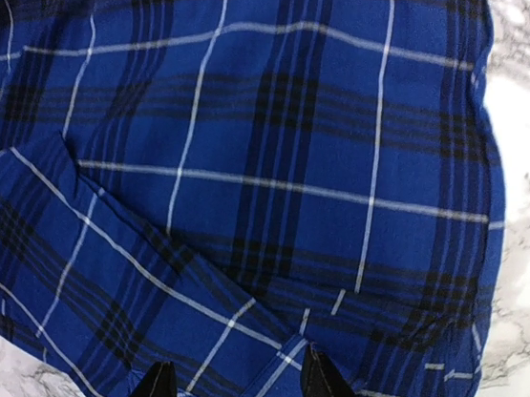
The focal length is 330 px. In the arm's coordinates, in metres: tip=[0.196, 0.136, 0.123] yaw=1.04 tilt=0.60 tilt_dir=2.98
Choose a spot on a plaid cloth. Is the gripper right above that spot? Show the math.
Plaid cloth: pixel (210, 178)
Where the gripper would land: (269, 311)
Error right in the picture ≈ -0.037 m
Error up in the picture ≈ 0.083 m
Picture right, in the arm's axes = (cos(yaw), sin(yaw)) = (cos(1.04), sin(1.04)) = (0.506, 0.862)
Picture up, in the arm's axes = (-sin(yaw), cos(yaw)) = (-0.862, 0.506)
Move = error right × picture right + error up × picture up = -0.037 × (0.506, 0.862) + 0.083 × (-0.862, 0.506) = (-0.090, 0.010) m
Goal = tip + move = (0.196, 0.136) + (-0.090, 0.010) = (0.106, 0.146) m
Distance to move = √((-0.090)² + 0.010²) = 0.091 m
Lined up (within 0.02 m)? 0.091 ≥ 0.02, so no
